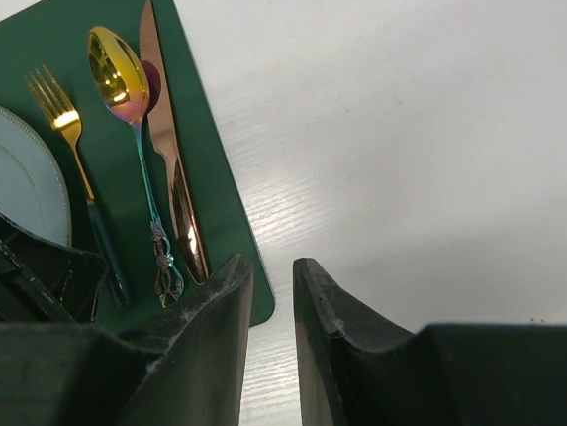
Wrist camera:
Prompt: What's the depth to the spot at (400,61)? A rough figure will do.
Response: I'd say 26cm.

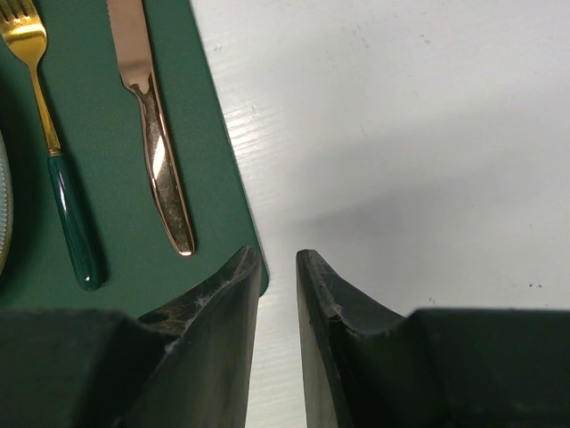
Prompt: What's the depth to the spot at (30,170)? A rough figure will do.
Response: I'd say 20cm.

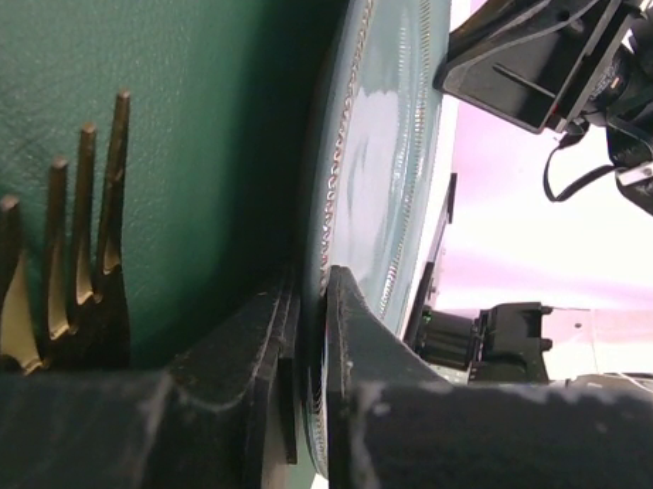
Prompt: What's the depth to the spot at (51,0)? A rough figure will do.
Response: I'd say 7cm.

